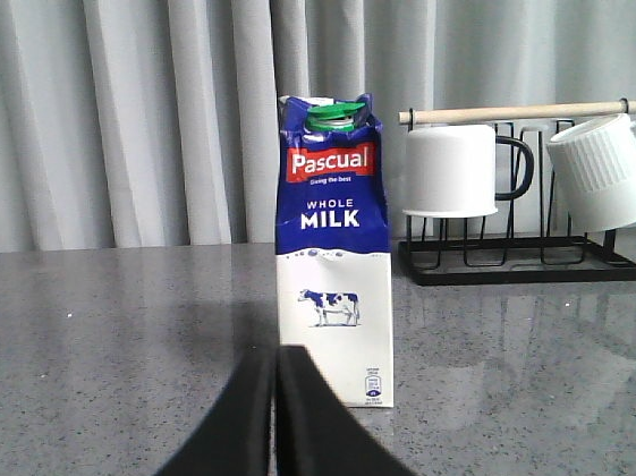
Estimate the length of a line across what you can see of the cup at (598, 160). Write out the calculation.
Physical size: about 10.8 cm
Opposite edges: (591, 120), (612, 228)
Apparent size = sqrt((612 - 591)^2 + (228 - 120)^2) = 110 px
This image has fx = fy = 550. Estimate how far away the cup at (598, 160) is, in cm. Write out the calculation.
Depth = focal length * physical size / apparent size = 550 * 10.8 / 110 = 54.0 cm
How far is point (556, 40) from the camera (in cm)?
74.7
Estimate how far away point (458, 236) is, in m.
0.712
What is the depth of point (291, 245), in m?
0.340
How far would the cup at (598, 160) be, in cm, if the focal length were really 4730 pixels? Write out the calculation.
Depth = focal length * physical size / apparent size = 4730 * 10.8 / 110 = 464.4 cm
